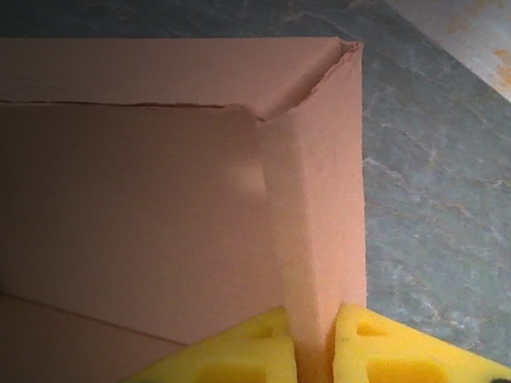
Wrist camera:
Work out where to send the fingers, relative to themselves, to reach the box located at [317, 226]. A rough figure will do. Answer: left: 0 centimetres, then up: 3 centimetres, then back: 1 centimetre
